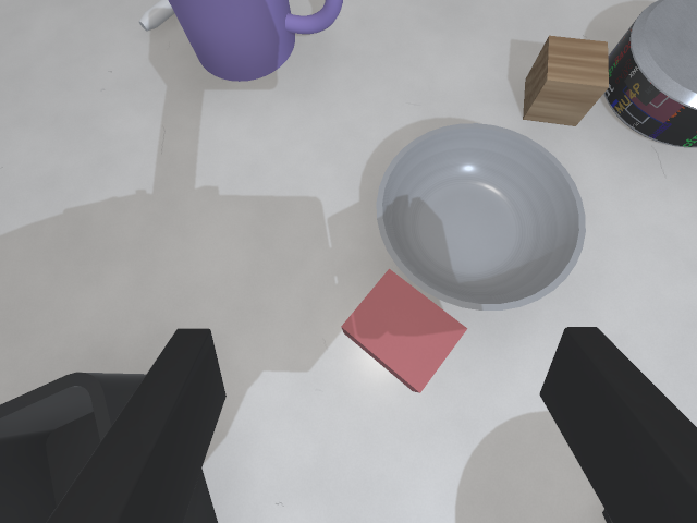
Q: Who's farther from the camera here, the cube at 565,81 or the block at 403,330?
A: Farther: the cube
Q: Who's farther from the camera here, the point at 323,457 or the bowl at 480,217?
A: Farther: the bowl at 480,217
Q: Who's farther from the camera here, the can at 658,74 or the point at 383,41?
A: Farther: the point at 383,41
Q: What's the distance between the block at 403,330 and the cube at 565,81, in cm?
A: Best guess: 15.8 cm.
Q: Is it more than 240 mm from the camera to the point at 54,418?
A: No
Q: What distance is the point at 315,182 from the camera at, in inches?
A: Maybe 8.5 in.
